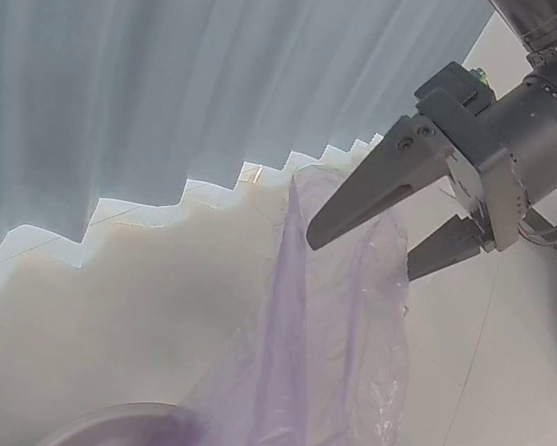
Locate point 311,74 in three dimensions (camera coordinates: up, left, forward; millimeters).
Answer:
(364, -79, 880)

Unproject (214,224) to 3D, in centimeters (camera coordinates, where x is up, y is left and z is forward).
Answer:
(-0.1, 14.4, 82.2)

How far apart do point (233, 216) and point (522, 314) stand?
1.008 meters

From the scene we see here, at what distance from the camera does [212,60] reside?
0.582m

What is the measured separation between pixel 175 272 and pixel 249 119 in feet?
1.165

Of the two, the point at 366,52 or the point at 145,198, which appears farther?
the point at 366,52

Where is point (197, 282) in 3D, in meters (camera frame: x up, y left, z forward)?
(-0.110, 0.153, 0.681)

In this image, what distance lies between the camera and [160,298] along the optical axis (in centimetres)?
62.3

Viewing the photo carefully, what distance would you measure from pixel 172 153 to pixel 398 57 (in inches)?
32.52

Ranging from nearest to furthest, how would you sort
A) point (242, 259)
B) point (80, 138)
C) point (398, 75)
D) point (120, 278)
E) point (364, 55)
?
point (80, 138)
point (120, 278)
point (242, 259)
point (364, 55)
point (398, 75)

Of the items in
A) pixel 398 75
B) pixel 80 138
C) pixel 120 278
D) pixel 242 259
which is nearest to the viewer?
pixel 80 138

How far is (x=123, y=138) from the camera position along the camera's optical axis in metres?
0.625

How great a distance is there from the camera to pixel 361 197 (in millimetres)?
159

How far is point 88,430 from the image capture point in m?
0.229

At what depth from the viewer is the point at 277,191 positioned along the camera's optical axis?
102.1 cm

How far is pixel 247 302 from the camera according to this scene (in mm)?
693

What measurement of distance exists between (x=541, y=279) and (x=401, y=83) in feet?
3.299

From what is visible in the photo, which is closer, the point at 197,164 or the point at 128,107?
the point at 128,107

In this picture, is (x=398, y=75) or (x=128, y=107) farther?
(x=398, y=75)

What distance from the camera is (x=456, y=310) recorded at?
0.933m

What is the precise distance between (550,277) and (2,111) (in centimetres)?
194.2

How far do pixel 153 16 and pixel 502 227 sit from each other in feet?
1.807

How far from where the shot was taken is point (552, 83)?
6.19 inches
